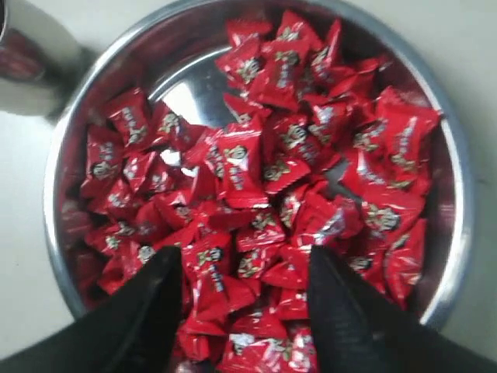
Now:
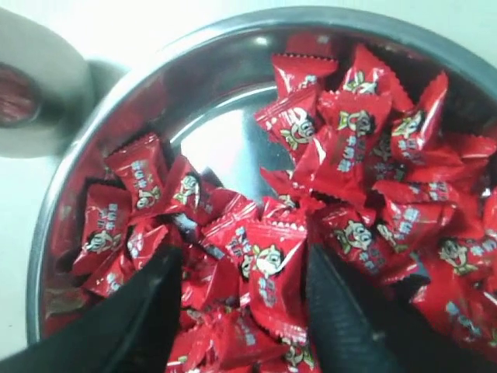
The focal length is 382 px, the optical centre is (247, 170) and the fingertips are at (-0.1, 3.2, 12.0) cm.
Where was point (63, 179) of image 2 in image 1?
[68, 122]
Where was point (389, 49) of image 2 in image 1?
[305, 10]
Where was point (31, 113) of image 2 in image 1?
[36, 74]
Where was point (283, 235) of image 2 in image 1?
[245, 137]
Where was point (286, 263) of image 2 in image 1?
[248, 153]
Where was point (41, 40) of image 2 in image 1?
[43, 19]
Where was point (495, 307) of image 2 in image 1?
[391, 167]
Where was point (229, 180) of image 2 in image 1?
[199, 119]
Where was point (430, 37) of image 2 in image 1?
out of view
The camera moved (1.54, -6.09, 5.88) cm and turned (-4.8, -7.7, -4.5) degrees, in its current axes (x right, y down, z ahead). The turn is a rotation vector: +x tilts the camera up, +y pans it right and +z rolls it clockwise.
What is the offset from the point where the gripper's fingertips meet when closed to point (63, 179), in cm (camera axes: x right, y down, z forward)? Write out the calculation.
Same point in image 1: (68, 122)
Lens distortion: small
Corrected for the turn = (68, 122) rotated by (4.8, 7.7, 4.5) degrees = (130, 81)
Disparity in y = 81 - 179 = -98 px
Pixels from centre = 81 - 170 = -89 px
Depth = (focal length × move down - pixels from centre × move ahead) / disparity = (382 × (-6.09) - (-89) × 5.88) / (-98) = (-2326.38 - (-523.32)) / (-98) = -1803.06 / (-98) = 18.4 cm
Right of the camera = (x - centre x) × depth / focal length = (63 - 247) × 18.4 / 382 = -8.9 cm
Down from the camera = (y - centre y) × depth / focal length = (179 - 170) × 18.4 / 382 = 0.4 cm
From the fingertips = (right, down, depth) - fingertips = (-8.9, 0.4, 18.4) - (-0.1, 3.2, 12.0) = (-8.8, -2.8, 6.4) cm
Would closing now pinch that exact spot? no
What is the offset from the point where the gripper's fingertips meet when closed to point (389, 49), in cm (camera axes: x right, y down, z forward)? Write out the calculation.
Same point in image 1: (305, 10)
Lens distortion: small
Corrected for the turn = (305, 10) rotated by (4.8, 7.7, 4.5) degrees = (377, -28)
Disparity in y = -28 - 49 = -77 px
Pixels from centre = -28 - 170 = -198 px
Depth = (focal length × move down - pixels from centre × move ahead) / disparity = (382 × (-6.09) - (-198) × 5.88) / (-77) = (-2326.38 - (-1164.24)) / (-77) = -1162.14 / (-77) = 15.1 cm
Right of the camera = (x - centre x) × depth / focal length = (389 - 247) × 15.1 / 382 = 5.6 cm
Down from the camera = (y - centre y) × depth / focal length = (49 - 170) × 15.1 / 382 = -4.8 cm
From the fingertips = (right, down, depth) - fingertips = (5.6, -4.8, 15.1) - (-0.1, 3.2, 12.0) = (5.7, -8.0, 3.1) cm
Would closing now pinch that exact spot? no
